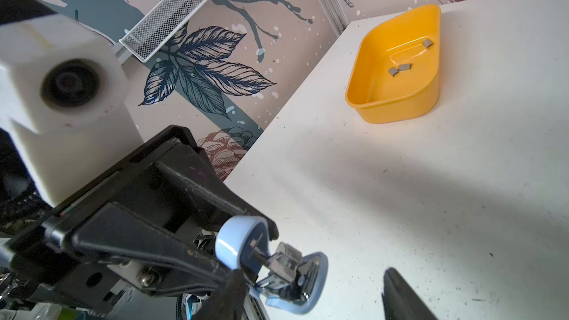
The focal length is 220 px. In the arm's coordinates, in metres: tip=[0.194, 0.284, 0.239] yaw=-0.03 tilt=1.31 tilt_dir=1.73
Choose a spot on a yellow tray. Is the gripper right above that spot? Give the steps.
Yellow tray: pixel (392, 108)
Spot straight below the gripper: (321, 284)
Gap right in the picture ≈ 0.050 m
Gap up in the picture ≈ 0.284 m
Picture right, in the arm's axes = (cos(yaw), sin(yaw)) = (cos(-0.03), sin(-0.03)) = (1.000, -0.030)
Picture up, in the arm's axes = (-sin(yaw), cos(yaw)) = (0.030, 1.000)
Move = gap right · picture right + gap up · picture up = 0.050 · (1.000, -0.030) + 0.284 · (0.030, 1.000) = (0.059, 0.282) m
New position = tip + move = (0.194, 0.284) + (0.059, 0.282) = (0.253, 0.566) m
Length of the move = √(0.059² + 0.282²) = 0.288 m
Lined up (within 0.02 m)? 0.288 ≥ 0.02, so no
